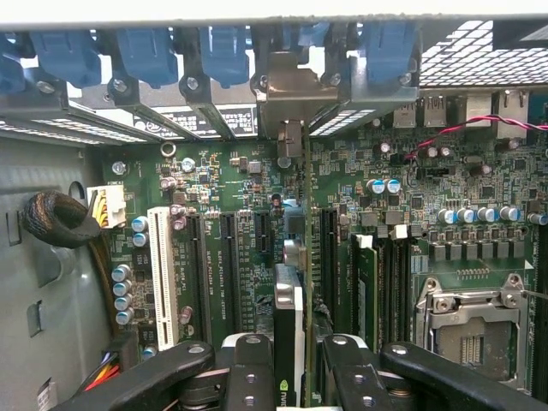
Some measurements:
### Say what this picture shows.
A black robotic gripper is working with an upright card inside an open computer case.

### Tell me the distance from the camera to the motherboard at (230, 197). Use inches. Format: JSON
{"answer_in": 8}

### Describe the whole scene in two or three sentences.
The inside of a metal computer case is shown, with a large green circuit board full of slots, capacitors and connectors. Blue plastic clips line the top, bundled cables sit at the left, and a metal-framed processor socket is at the lower right. Black gripper fingers reach in from the bottom around an upright card.

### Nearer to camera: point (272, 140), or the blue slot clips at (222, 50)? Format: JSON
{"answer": "blue slot clips at (222, 50)"}

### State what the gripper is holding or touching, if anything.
It appears to be holding an upright card with a green logo on its edge.

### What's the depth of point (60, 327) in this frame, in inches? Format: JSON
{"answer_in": 7}

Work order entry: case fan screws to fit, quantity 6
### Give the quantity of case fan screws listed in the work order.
6 screws

